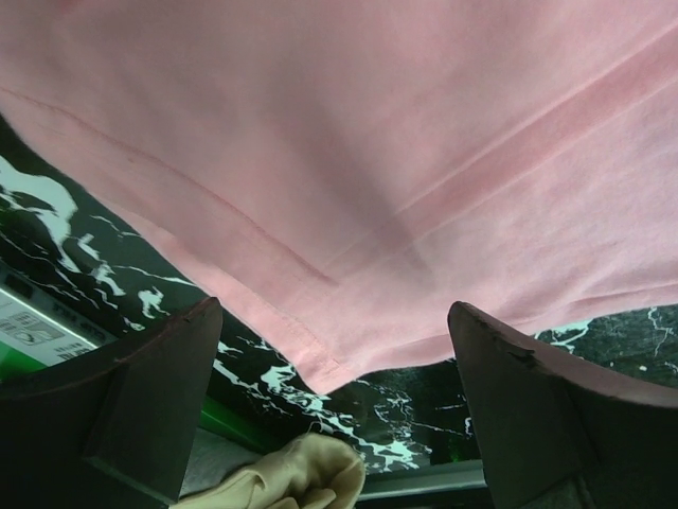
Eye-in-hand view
How far is the cloth at (354, 167) in front of your fingers, counting only the gripper's forward direction?
0.9 inches

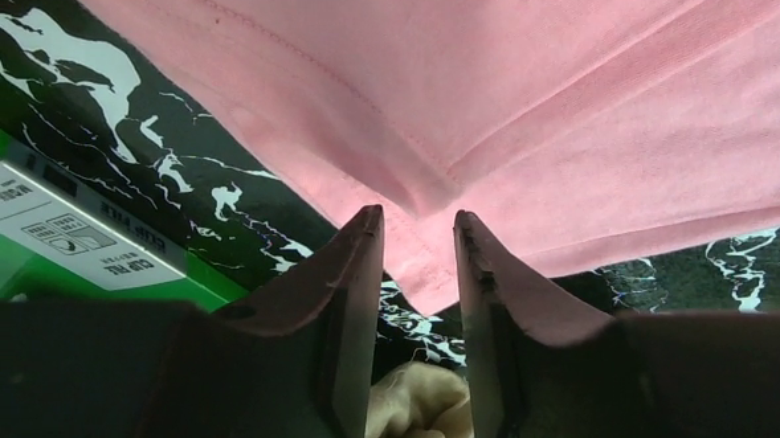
How far is the fabric at (572, 36) in front of your fingers, counting only the gripper's forward direction?
0.8 inches

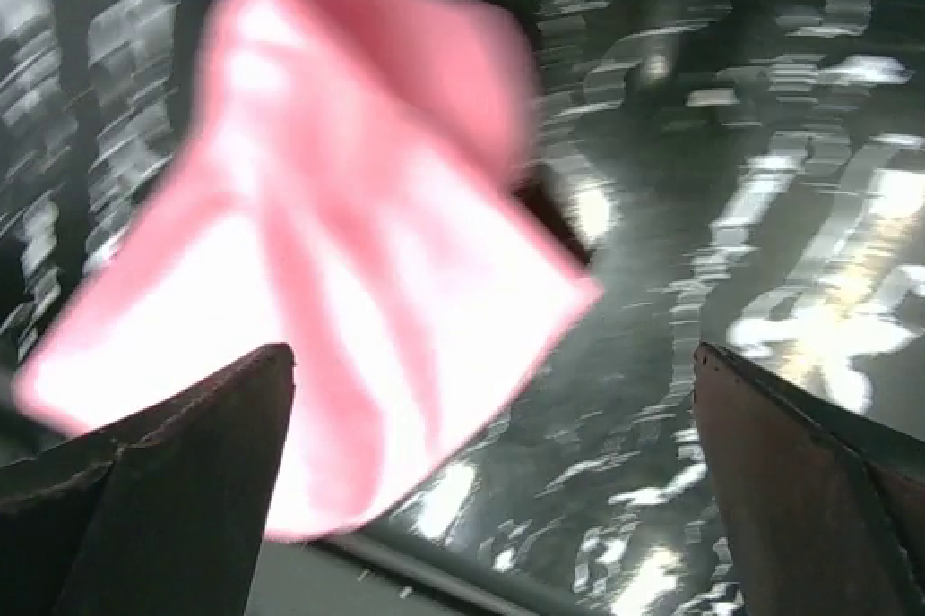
How far is the pink cloth at (332, 217) in front of your fingers, counting only the gripper's forward direction?
1. 0.9 inches 2. 1.8 inches 3. 0.5 inches 4. 3.4 inches
4

